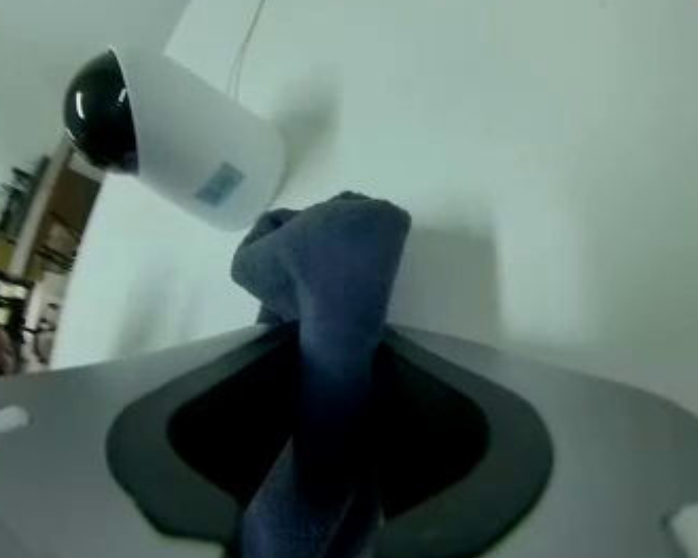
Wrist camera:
Less than 7.1 cm from the camera: is that where the spot at (508, 79) is?
No
Please compute the straight-line distance between the spot at (548, 22) and the spot at (533, 312).
Close to 11.8 cm.
what depth is the spot at (141, 175) at
13.9 cm.
